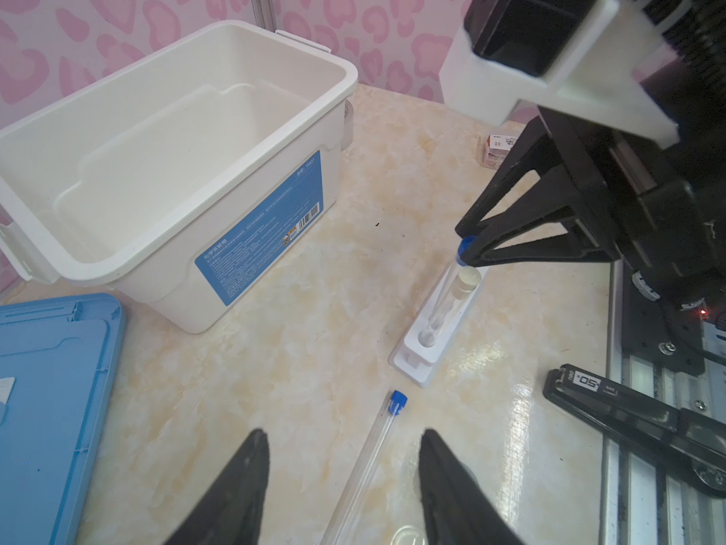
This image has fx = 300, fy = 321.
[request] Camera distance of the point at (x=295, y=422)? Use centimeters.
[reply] About 31.1 cm
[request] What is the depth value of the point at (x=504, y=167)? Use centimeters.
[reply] About 19.2 cm
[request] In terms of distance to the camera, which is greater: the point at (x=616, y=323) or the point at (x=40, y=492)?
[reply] The point at (x=616, y=323)
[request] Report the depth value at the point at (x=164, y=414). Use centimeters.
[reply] About 30.9 cm
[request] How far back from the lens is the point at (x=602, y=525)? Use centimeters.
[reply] About 28.4 cm
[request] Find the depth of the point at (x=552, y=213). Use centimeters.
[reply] About 16.0 cm
